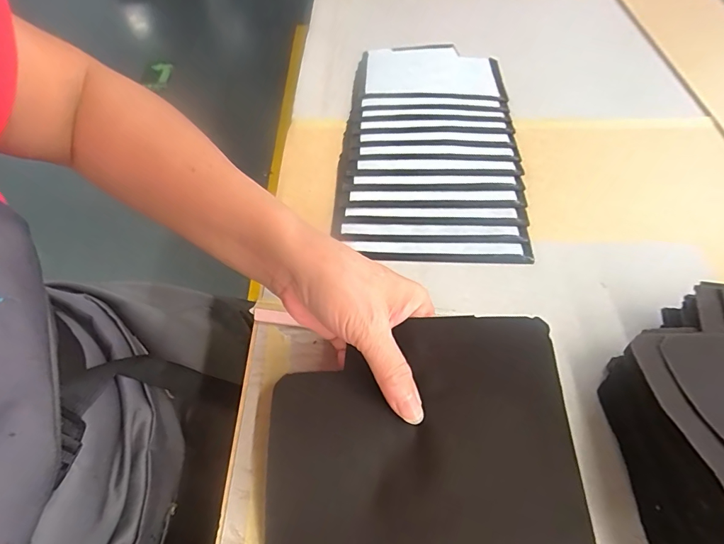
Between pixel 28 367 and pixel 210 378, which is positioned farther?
pixel 210 378

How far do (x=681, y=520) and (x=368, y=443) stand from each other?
173 millimetres

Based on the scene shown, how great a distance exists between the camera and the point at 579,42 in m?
0.658

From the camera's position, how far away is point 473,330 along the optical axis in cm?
24.4

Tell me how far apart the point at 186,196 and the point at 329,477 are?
200mm

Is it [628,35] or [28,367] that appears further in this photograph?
[628,35]

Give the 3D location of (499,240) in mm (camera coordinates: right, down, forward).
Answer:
(118, -25, 366)

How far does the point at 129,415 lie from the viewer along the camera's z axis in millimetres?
300

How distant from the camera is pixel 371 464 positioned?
0.232m

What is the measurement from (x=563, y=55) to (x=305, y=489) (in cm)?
73.6

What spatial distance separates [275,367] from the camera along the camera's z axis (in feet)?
0.969

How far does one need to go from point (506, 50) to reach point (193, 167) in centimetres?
68.6

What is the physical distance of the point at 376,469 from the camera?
0.231m

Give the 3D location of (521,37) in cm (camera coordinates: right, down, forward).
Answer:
(26.3, -38.7, 73.8)

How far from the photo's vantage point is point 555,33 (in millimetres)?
684

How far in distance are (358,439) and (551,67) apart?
2.338 ft

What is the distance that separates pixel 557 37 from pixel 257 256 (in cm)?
65.8

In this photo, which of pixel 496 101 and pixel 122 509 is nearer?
pixel 122 509

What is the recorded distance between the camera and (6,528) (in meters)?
0.176

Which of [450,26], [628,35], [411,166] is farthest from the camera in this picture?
[450,26]

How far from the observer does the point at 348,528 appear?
0.729 feet

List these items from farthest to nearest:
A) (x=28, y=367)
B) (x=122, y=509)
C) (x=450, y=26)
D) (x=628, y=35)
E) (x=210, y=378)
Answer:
(x=450, y=26) → (x=628, y=35) → (x=210, y=378) → (x=122, y=509) → (x=28, y=367)

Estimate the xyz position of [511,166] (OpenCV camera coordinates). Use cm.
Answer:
(14.2, -10.0, 41.5)
